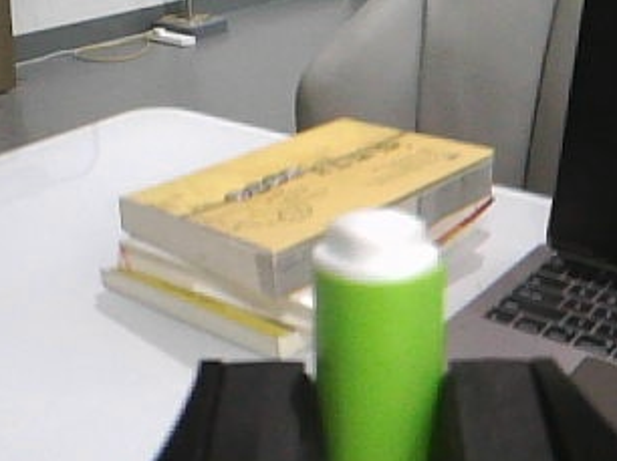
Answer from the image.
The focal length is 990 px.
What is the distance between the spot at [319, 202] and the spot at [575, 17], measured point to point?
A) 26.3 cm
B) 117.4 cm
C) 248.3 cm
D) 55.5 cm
D) 55.5 cm
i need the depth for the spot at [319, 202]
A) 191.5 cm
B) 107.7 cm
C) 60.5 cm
C) 60.5 cm
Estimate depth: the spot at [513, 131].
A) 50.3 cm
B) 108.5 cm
B) 108.5 cm
